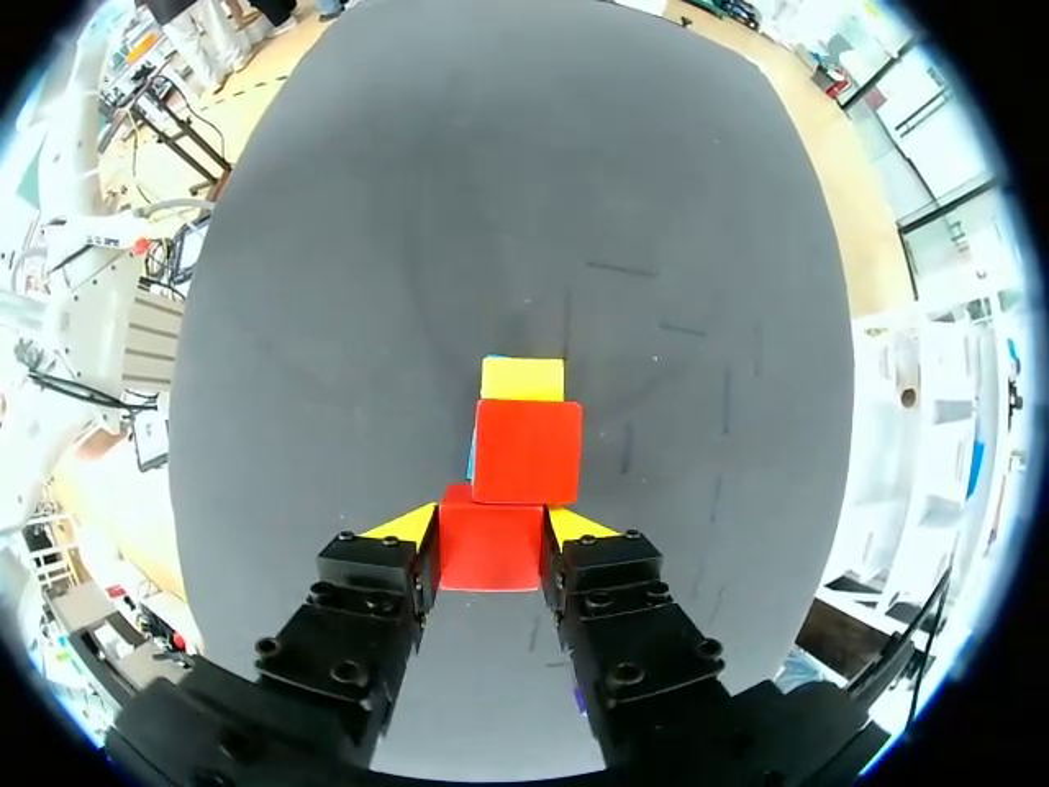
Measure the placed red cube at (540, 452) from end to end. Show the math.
True size ≈ 2.9 cm
Edge pixels: (476, 449), (580, 455)
Size in the image = √((580 - 476)² + (455 - 449)²) = 104 px
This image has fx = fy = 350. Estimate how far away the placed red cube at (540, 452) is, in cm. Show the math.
Distance from the camera = focal length × true size / size in the image = 350 × 2.9 / 104 = 9.8 cm
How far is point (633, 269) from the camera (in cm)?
22.1
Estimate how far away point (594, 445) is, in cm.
21.3
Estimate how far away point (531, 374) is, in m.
0.125
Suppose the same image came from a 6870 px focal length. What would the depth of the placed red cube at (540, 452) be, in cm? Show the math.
Distance from the camera = focal length × true size / size in the image = 6870 × 2.9 / 104 = 191.6 cm
